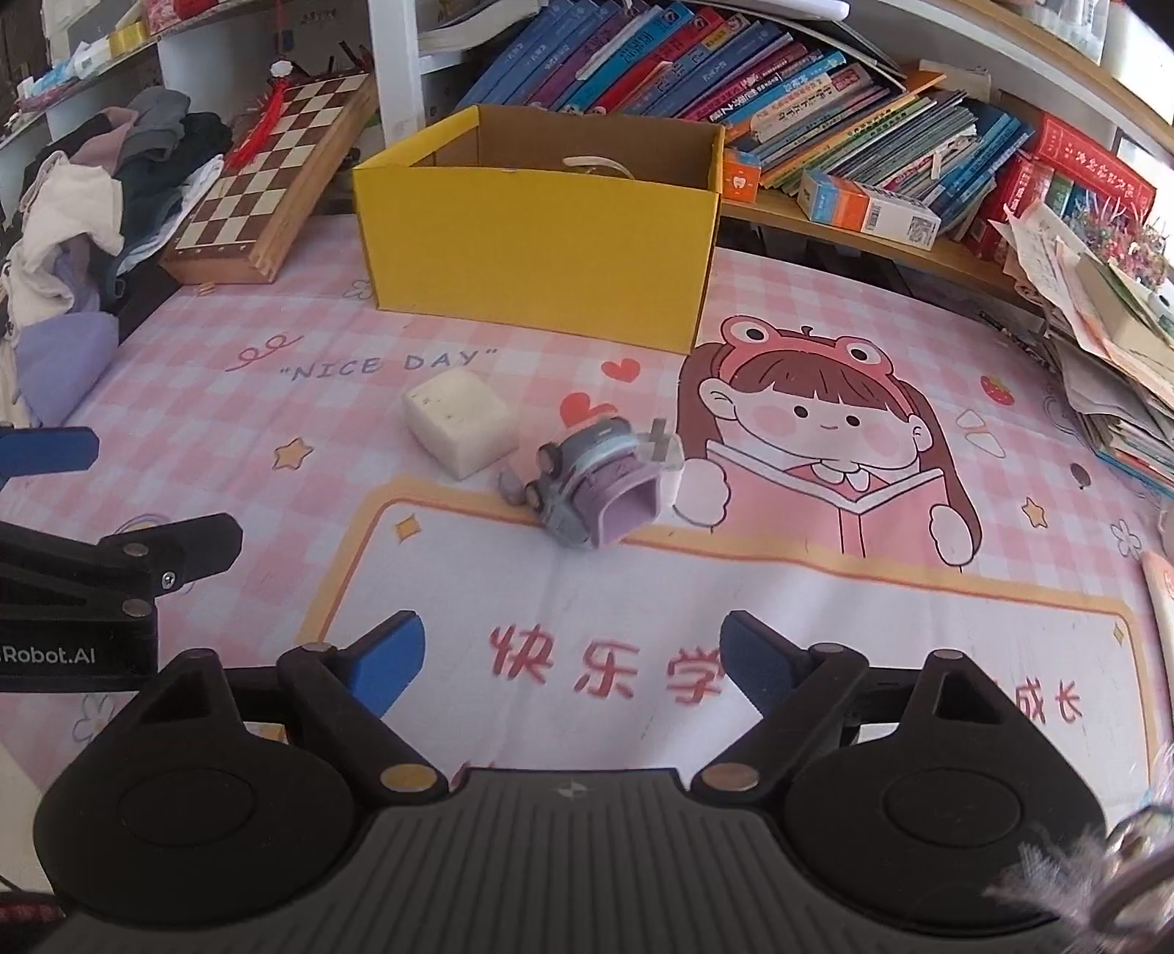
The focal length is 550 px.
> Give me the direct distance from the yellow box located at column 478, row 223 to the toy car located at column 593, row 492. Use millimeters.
203 mm
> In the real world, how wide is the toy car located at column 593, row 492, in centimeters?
6.7 cm
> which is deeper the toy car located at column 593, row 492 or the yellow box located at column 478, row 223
the yellow box
